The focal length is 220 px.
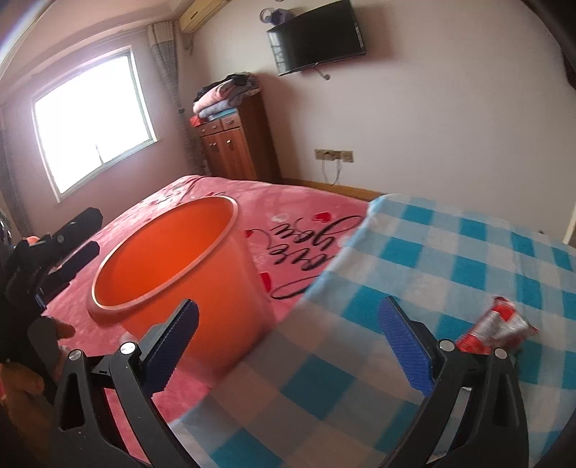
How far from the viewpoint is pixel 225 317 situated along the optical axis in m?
0.20

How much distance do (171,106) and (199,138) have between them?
579mm

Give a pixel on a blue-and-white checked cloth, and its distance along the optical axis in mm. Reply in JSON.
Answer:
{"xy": [450, 259], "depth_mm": 265}

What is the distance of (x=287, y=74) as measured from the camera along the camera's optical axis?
141.3cm

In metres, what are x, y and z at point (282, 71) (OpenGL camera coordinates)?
(-0.056, 1.272, -1.333)

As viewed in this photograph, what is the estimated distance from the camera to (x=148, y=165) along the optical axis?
211.5 cm

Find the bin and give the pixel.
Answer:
[173, 274]

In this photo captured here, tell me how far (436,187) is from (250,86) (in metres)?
1.66

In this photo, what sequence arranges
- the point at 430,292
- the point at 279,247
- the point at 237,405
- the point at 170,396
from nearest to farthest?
the point at 237,405 < the point at 430,292 < the point at 170,396 < the point at 279,247

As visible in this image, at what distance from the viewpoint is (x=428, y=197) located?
1278 mm

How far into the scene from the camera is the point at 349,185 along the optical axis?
1713 millimetres

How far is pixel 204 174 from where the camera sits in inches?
102.94

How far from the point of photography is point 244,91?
153.4 cm

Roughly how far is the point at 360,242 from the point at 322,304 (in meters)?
0.13

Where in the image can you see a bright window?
(94, 126)

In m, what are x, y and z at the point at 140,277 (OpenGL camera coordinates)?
(-0.229, -0.059, -0.280)

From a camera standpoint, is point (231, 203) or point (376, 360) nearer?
point (376, 360)

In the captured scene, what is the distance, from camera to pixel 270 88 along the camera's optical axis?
160.8 cm

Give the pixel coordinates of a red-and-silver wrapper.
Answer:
(500, 324)

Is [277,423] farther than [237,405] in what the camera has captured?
No

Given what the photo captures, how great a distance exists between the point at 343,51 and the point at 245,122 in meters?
1.05
